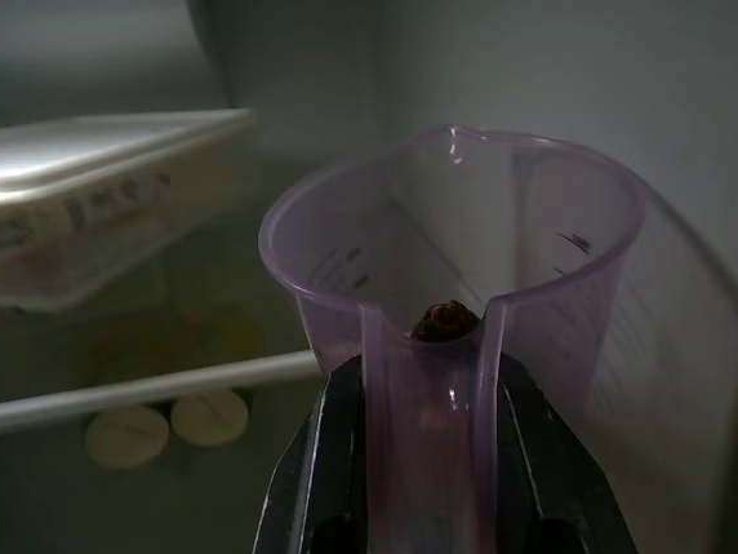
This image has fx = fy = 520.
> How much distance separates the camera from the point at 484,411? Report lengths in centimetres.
8.3
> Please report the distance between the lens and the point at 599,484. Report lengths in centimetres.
6.8
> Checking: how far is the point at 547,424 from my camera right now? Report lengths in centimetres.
7.2
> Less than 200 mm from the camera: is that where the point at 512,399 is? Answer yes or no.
Yes.
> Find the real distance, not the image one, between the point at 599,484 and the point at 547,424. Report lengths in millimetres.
10
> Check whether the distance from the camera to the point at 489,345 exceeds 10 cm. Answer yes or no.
No.
